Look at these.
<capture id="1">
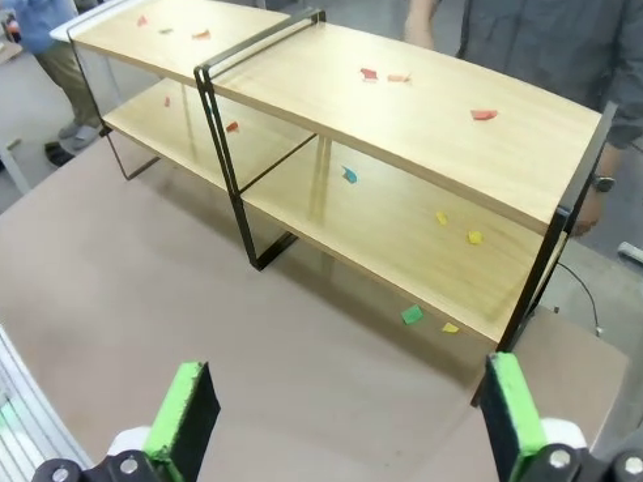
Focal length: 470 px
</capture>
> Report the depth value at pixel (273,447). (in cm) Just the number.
56.1
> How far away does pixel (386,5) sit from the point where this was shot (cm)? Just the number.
337.9
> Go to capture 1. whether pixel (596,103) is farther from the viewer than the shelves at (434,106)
yes
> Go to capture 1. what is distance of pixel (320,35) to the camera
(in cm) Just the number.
57.1
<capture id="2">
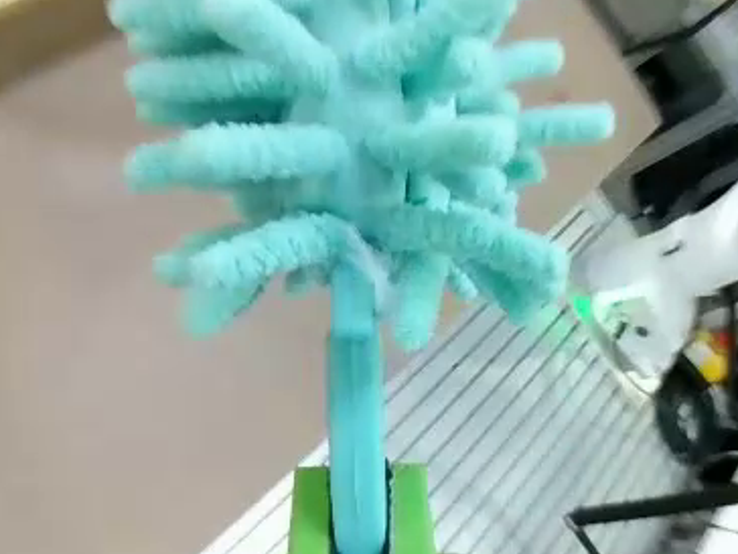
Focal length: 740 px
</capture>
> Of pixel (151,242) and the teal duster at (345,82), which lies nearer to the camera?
teal duster at (345,82)
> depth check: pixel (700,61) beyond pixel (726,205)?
yes
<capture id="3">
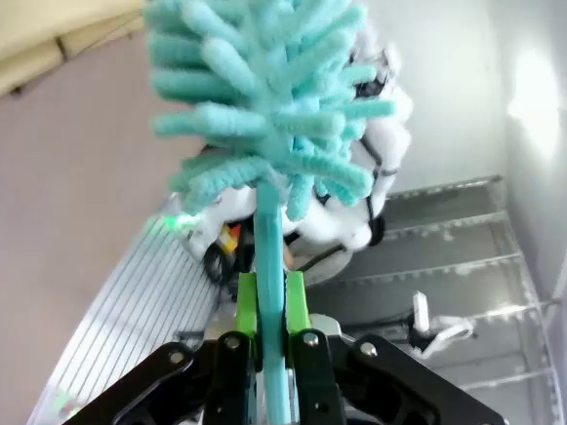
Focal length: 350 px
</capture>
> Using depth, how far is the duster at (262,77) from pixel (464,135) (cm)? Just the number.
396.7
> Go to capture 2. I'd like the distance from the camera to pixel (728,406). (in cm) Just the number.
112.1
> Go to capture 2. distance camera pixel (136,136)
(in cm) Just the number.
62.7
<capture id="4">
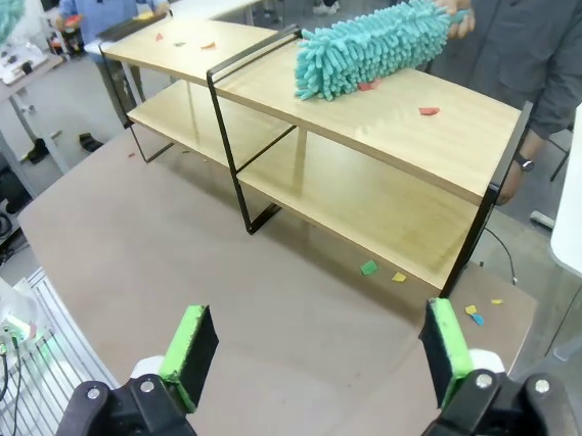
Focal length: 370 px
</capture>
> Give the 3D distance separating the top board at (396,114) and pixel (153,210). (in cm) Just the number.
61.6
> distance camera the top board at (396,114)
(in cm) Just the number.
41.9
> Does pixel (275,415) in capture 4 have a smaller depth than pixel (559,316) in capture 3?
yes
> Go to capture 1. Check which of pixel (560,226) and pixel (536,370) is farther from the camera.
pixel (536,370)
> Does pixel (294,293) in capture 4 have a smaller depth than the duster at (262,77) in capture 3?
no
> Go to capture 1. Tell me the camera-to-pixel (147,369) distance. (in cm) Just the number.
65.1
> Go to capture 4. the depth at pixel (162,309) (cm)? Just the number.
65.8
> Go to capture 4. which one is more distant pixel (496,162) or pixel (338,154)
pixel (338,154)
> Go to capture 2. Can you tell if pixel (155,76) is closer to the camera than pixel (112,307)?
yes
